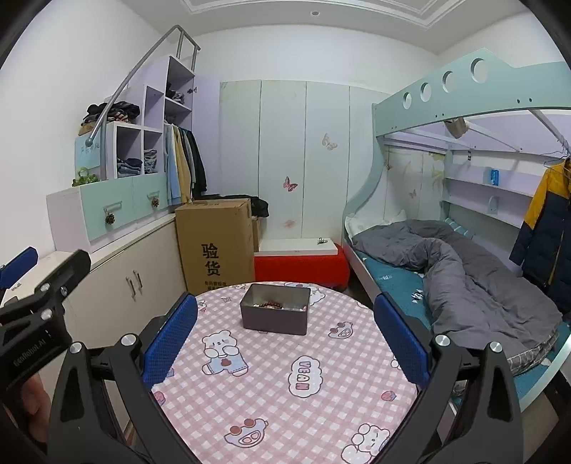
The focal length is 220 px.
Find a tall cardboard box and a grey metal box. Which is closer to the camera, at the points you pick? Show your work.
Tall cardboard box: at (216, 246), depth ≈ 130.0 cm
Grey metal box: at (275, 314), depth ≈ 43.0 cm
Comparison: 43.0 < 130.0
Closer to the camera: grey metal box
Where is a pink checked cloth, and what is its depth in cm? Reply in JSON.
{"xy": [271, 386], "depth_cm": 31.0}
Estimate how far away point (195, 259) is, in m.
1.33
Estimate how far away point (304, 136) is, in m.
1.78
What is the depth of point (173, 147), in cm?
127.8
